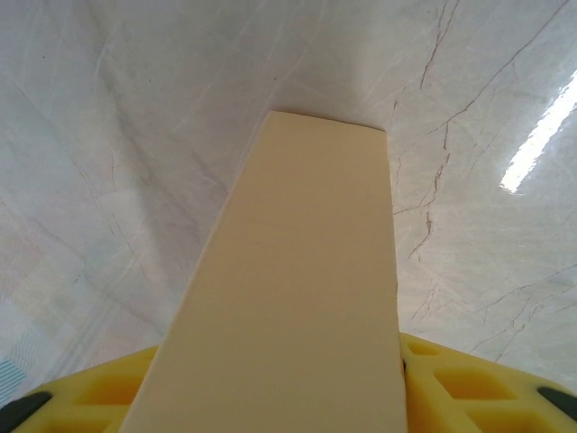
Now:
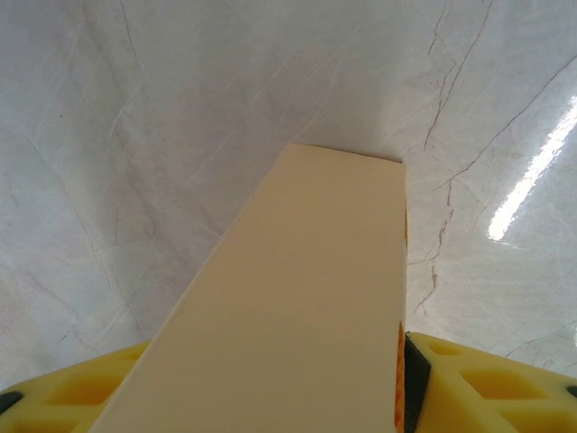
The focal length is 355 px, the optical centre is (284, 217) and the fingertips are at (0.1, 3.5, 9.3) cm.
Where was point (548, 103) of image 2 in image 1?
[558, 33]
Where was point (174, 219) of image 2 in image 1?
[168, 165]
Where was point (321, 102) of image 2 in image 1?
[310, 37]
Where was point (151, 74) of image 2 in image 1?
[131, 10]
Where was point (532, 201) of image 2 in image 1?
[533, 144]
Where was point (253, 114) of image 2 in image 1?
[240, 51]
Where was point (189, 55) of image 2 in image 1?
out of view
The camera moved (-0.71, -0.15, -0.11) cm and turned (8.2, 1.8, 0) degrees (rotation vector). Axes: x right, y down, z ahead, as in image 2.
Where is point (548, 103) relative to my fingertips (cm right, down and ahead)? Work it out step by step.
Match in image 1: (558, 33)
Lens distortion: small
Corrected for the turn = (558, 33) rotated by (-8.2, -1.8, 0) degrees = (525, 97)
Shift in x = 525 - 548 = -23 px
Pixels from centre = 525 - 284 = 241 px
Depth = (focal length * move right - pixels from centre * move ahead) / shift = (355 * (-0.71) - 241 * (-0.11)) / (-23) = (-252.05 - (-26.51)) / (-23) = -225.54 / (-23) = 9.8 cm
Right of the camera = (x - centre x) * depth / focal length = (548 - 284) * 9.8 / 355 = 7.3 cm
Down from the camera = (y - centre y) * depth / focal length = (103 - 217) * 9.8 / 355 = -3.1 cm
Offset = (right, down, depth) - fingertips = (7.3, -3.1, 9.8) - (0.1, 3.5, 9.3) = (7.2, -6.6, 0.5) cm
Would closing now pinch that exact spot? no
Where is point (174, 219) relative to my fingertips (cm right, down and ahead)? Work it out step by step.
Match in image 1: (168, 165)
Lens distortion: small
Corrected for the turn = (168, 165) rotated by (-8.2, -1.8, 0) degrees = (157, 216)
Shift in x = 157 - 174 = -17 px
Pixels from centre = 157 - 284 = -127 px
Depth = (focal length * move right - pixels from centre * move ahead) / shift = (355 * (-0.71) - (-127) * (-0.11)) / (-17) = (-252.05 - 13.97) / (-17) = -266.02 / (-17) = 15.6 cm
Right of the camera = (x - centre x) * depth / focal length = (174 - 284) * 15.6 / 355 = -4.8 cm
Down from the camera = (y - centre y) * depth / focal length = (219 - 217) * 15.6 / 355 = 0.1 cm
Offset = (right, down, depth) - fingertips = (-4.8, 0.1, 15.6) - (0.1, 3.5, 9.3) = (-4.9, -3.4, 6.3) cm
Would closing now pinch that exact spot? no
